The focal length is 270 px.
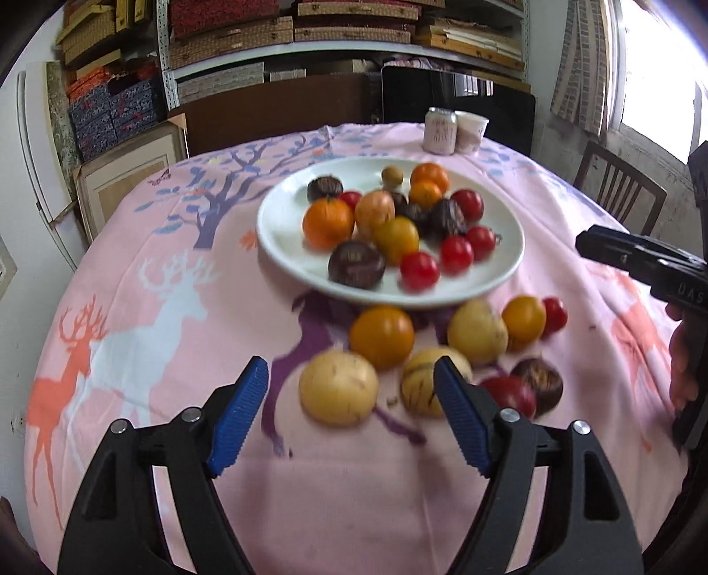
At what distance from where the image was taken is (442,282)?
210mm

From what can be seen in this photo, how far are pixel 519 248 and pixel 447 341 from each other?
106 mm

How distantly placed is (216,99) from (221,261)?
1.068 meters

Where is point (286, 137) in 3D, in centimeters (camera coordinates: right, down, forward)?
(-14.3, -34.8, 53.4)

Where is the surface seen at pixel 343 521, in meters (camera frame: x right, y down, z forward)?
(-0.004, 0.117, 0.101)

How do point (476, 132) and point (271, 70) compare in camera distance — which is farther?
point (271, 70)

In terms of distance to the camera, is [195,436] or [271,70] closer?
[195,436]

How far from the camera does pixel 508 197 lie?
340 mm

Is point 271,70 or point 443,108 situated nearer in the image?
point 271,70

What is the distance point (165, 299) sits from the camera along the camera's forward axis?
0.666 ft

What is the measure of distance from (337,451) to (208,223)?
0.292 meters

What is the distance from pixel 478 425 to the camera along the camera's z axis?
2.67 inches

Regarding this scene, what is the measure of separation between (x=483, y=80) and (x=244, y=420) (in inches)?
61.29

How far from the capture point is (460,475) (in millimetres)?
116

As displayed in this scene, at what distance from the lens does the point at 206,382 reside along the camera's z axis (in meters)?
0.156

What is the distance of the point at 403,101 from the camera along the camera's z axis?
0.966m

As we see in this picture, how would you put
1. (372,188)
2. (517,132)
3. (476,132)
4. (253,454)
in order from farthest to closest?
1. (517,132)
2. (476,132)
3. (372,188)
4. (253,454)

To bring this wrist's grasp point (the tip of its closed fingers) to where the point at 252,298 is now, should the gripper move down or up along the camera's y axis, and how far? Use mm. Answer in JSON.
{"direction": "up", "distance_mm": 29}

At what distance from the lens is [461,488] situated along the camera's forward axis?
0.110m

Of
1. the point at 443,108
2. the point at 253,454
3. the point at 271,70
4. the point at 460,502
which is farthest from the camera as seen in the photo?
the point at 443,108

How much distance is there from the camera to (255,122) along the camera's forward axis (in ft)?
3.111

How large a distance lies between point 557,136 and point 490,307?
5.602ft

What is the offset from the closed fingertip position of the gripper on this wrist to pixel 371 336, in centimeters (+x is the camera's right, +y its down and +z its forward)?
(1.2, -0.9, 2.2)

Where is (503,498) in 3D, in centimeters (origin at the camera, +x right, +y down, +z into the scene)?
(3.4, 4.5, 4.0)

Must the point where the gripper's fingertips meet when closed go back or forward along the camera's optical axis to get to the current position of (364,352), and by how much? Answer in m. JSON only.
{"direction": "forward", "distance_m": 0.023}

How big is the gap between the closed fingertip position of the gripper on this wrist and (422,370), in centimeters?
3.9

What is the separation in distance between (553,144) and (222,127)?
1.776 metres
